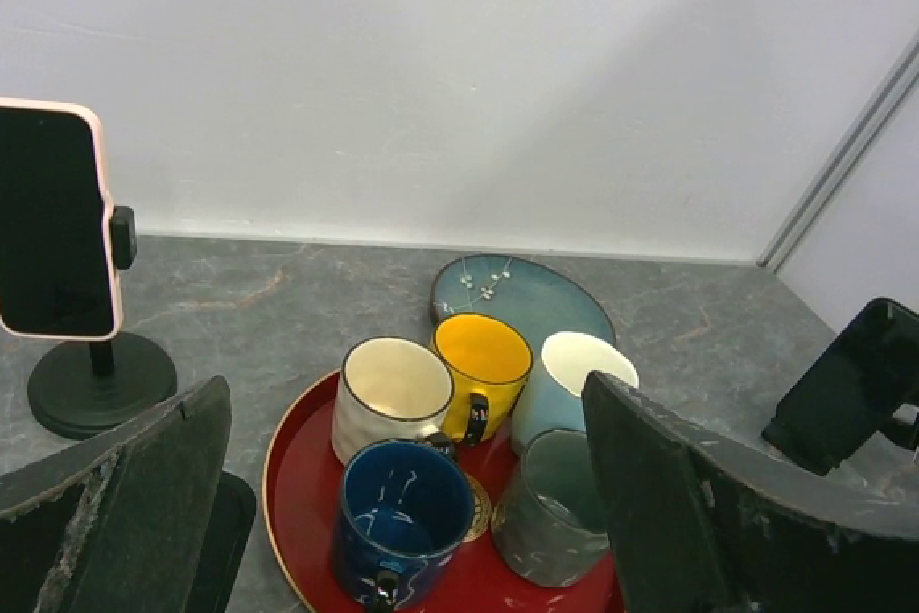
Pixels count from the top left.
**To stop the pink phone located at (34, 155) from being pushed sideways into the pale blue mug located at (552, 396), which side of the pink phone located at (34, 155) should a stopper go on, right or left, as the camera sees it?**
right

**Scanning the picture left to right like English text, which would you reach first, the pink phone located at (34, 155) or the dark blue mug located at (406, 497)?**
the pink phone

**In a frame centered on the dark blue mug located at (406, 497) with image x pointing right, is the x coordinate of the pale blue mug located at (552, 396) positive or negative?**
positive

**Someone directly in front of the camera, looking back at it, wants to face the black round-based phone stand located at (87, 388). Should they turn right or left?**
right

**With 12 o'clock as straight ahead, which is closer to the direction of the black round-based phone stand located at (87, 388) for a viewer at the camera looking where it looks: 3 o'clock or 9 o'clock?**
9 o'clock

